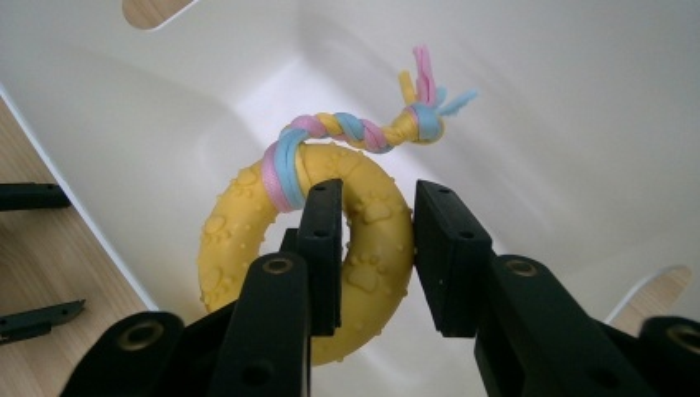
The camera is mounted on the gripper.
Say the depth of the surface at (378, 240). Looks like 9.5 cm.
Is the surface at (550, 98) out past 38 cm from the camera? no
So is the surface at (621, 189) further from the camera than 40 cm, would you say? no
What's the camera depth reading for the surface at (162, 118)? Roughly 22.1 cm from the viewpoint.
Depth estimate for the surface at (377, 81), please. About 26.8 cm.
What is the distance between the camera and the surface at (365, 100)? It's about 26.7 cm away.
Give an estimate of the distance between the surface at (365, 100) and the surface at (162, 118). About 13.8 cm apart.
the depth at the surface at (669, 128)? I'd estimate 14.3 cm.
